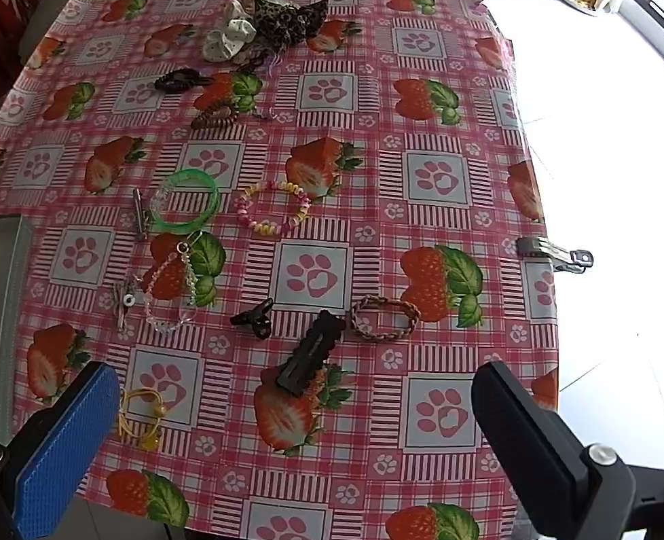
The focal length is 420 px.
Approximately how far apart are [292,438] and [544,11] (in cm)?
209.0

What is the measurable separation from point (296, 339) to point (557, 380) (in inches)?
10.31

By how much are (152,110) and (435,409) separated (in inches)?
18.93

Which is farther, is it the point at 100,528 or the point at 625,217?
the point at 625,217

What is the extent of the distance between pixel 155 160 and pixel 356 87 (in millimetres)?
264

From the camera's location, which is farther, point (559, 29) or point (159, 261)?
point (559, 29)

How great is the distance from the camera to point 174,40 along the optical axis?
1.768 feet

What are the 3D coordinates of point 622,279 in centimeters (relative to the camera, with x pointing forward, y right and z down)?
(104.5, 88.2, 4.1)

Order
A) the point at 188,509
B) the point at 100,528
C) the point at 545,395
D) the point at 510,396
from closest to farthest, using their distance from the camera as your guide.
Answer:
the point at 510,396 < the point at 188,509 < the point at 545,395 < the point at 100,528

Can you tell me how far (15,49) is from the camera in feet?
2.539

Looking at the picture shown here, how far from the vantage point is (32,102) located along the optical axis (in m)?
0.500

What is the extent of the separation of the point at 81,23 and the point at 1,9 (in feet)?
1.512

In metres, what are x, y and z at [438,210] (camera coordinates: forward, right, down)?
(0.427, 0.112, -0.061)

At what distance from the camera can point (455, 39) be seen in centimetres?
54.1

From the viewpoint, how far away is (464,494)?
321mm

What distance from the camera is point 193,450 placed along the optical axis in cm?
33.3

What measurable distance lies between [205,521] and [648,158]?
5.675 feet

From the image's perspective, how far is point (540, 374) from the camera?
14.31 inches

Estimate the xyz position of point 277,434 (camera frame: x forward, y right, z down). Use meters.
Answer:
(0.341, -0.045, 0.143)

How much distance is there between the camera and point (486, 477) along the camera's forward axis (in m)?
0.327

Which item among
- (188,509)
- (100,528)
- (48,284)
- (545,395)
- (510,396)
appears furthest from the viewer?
(100,528)

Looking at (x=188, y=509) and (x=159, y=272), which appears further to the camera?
(x=159, y=272)

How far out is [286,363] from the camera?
361mm
